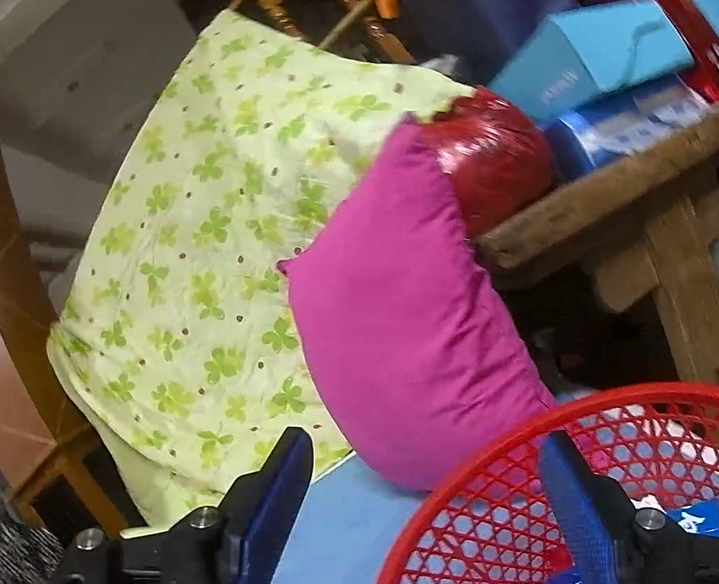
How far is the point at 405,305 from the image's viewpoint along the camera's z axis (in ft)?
1.212

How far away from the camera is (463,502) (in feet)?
0.823

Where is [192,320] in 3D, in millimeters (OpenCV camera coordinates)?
(-498, 75, 1177)

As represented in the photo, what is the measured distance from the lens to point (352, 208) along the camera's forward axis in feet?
1.395

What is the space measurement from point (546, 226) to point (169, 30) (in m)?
3.228

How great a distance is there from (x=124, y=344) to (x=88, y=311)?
0.205 m

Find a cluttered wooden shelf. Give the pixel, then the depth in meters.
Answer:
(674, 147), 0.372 meters

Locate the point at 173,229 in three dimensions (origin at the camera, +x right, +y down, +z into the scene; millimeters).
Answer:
(-579, -197, 1205)

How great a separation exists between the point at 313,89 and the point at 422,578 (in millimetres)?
953

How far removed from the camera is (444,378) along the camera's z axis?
355 mm

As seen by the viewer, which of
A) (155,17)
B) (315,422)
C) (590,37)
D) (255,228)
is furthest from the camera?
(155,17)

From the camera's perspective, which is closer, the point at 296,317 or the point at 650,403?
the point at 650,403

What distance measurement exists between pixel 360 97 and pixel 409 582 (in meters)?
0.749

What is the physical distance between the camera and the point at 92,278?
1223 mm

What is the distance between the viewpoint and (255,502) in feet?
0.274

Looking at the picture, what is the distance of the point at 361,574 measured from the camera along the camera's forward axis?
0.422 metres

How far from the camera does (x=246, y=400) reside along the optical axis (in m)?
1.115

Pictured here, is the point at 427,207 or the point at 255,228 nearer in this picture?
the point at 427,207
